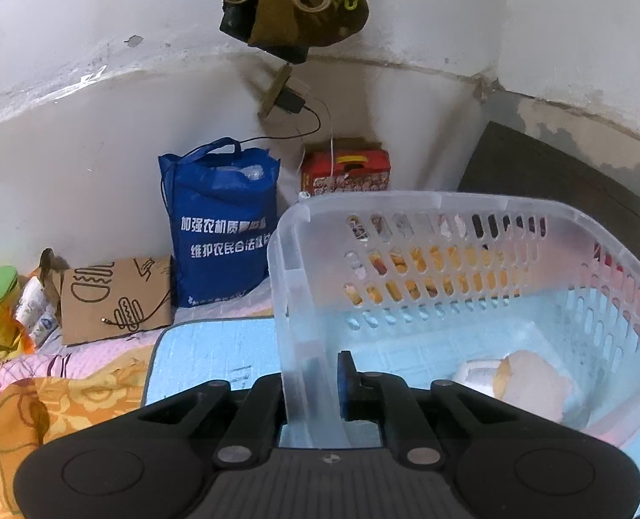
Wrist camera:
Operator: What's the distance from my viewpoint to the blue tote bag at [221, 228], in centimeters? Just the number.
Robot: 64.8
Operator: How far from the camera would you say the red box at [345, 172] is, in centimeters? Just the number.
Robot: 84.7
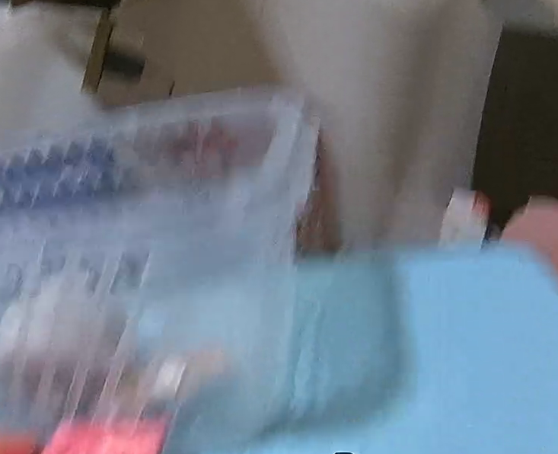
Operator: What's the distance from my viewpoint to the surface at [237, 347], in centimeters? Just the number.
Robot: 20.3
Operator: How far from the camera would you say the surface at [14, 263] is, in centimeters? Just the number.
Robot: 18.0
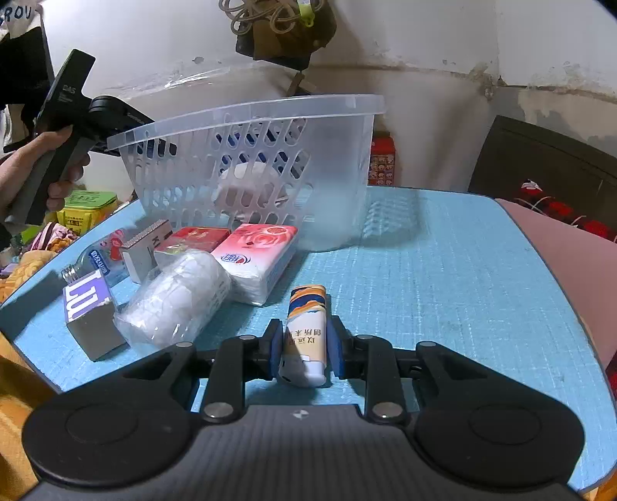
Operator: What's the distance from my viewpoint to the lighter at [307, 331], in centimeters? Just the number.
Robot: 13.0
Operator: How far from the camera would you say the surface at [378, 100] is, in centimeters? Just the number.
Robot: 17.3
